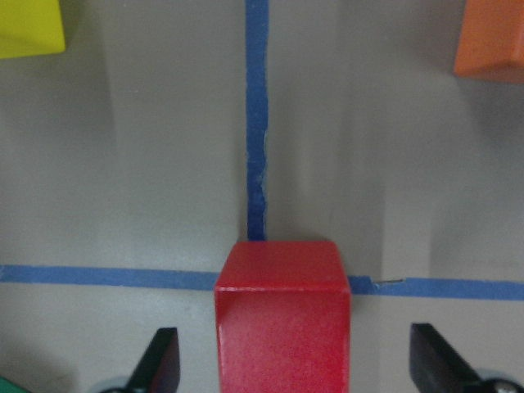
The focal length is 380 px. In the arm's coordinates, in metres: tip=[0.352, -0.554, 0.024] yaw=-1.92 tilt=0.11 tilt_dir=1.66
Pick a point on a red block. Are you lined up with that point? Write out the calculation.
Red block: at (282, 314)
Spot straight below the gripper: (291, 333)
Gap right in the picture ≈ -0.003 m
Gap up in the picture ≈ 0.019 m
Picture right, in the arm's axes = (cos(yaw), sin(yaw)) = (cos(-1.92), sin(-1.92)) = (-0.342, -0.940)
Picture up, in the arm's axes = (-sin(yaw), cos(yaw)) = (0.940, -0.342)
Move = gap right × picture right + gap up × picture up = -0.003 × (-0.342, -0.940) + 0.019 × (0.940, -0.342) = (0.019, -0.004) m
New position = tip + move = (0.352, -0.554) + (0.019, -0.004) = (0.371, -0.558) m
Distance to move = √(0.019² + (-0.004)²) = 0.019 m
Lined up (within 0.02 m)? 0.019 < 0.02, so yes
